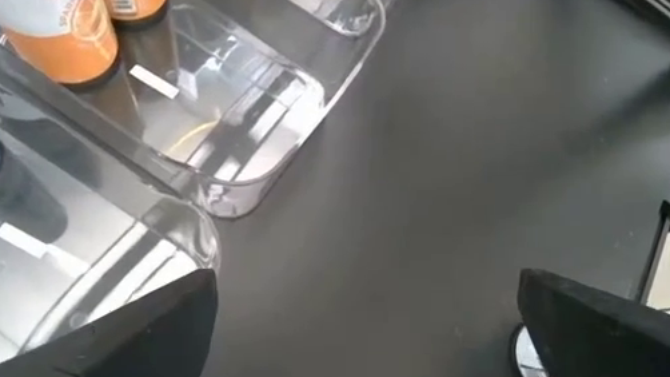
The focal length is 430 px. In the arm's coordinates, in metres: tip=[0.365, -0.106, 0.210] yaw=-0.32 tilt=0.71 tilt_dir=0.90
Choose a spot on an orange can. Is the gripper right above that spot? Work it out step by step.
Orange can: pixel (44, 3)
Spot straight below the gripper: (260, 330)
Error right in the image ≈ -0.141 m
Error up in the image ≈ 0.174 m
Image right, in the arm's axes = (cos(yaw), sin(yaw)) = (cos(-0.32), sin(-0.32)) = (0.949, -0.315)
Image up, in the arm's axes = (-sin(yaw), cos(yaw)) = (0.315, 0.949)
Move = error right · image right + error up · image up = -0.141 · (0.949, -0.315) + 0.174 · (0.315, 0.949) = (-0.079, 0.210) m
New position = tip + move = (0.365, -0.106) + (-0.079, 0.210) = (0.286, 0.104) m
Distance to move = √((-0.079)² + 0.210²) = 0.224 m
Lined up (within 0.02 m)? 0.224 ≥ 0.02, so no
